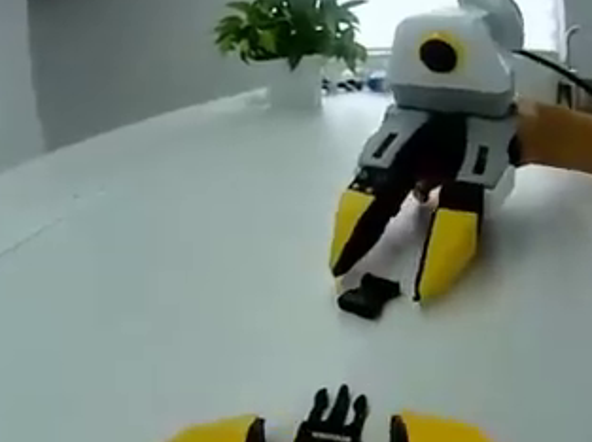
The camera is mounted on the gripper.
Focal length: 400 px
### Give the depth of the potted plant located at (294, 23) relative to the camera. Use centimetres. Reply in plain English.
The range from the camera to the potted plant located at (294, 23) is 84.9 cm.

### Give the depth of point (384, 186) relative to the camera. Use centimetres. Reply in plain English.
The range from the camera to point (384, 186) is 21.4 cm.

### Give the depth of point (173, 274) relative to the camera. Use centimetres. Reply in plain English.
The range from the camera to point (173, 274) is 23.7 cm.

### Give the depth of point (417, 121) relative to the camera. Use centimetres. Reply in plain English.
The range from the camera to point (417, 121) is 23.7 cm.

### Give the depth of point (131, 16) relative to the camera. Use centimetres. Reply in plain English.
The range from the camera to point (131, 16) is 252.3 cm.

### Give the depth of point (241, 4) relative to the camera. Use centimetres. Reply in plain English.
The range from the camera to point (241, 4) is 84.5 cm.

